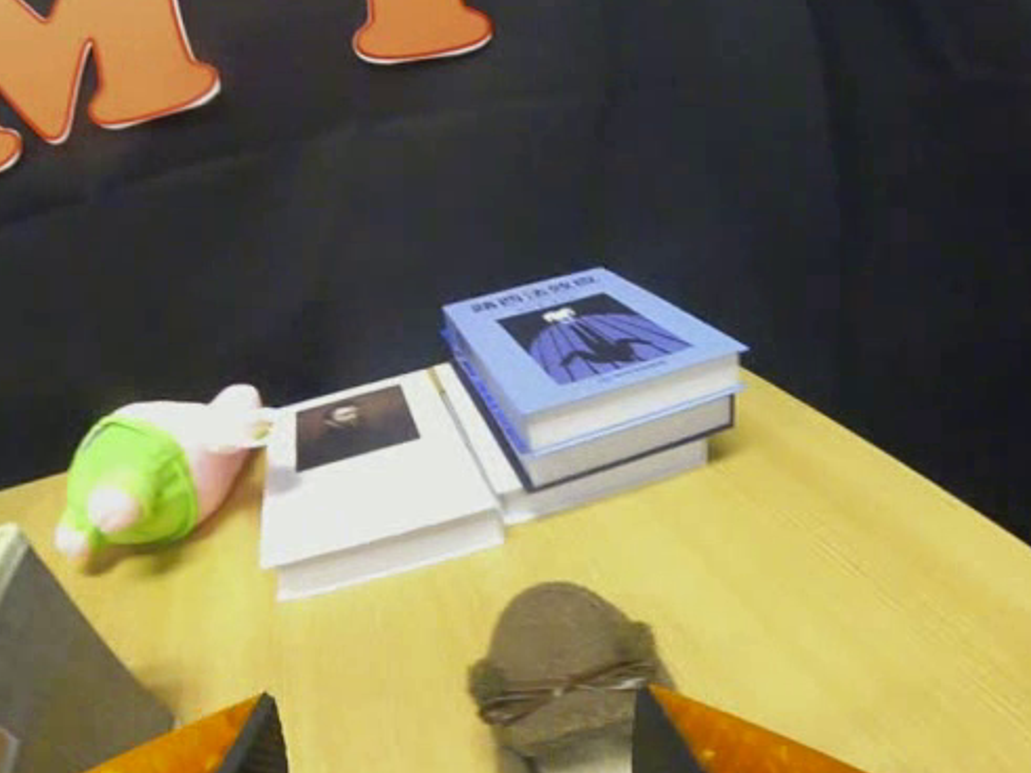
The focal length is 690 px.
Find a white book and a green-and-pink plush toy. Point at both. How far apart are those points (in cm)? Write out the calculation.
White book: pixel (376, 505), depth ~ 46.0 cm
Green-and-pink plush toy: pixel (160, 452), depth ~ 47.1 cm
Gap in the image plane ~ 16.7 cm
Depth gap = 47.1 - 46.0 = 1.1 cm
Straight-line distance = sqrt(gap in the image plane**2 + depth gap**2) = sqrt(16.7**2 + 1.1**2) = 16.7 cm
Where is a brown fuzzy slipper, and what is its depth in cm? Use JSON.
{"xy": [563, 669], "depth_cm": 25.6}
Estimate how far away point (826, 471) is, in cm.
43.9
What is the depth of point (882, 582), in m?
0.33
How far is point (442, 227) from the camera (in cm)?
77.3
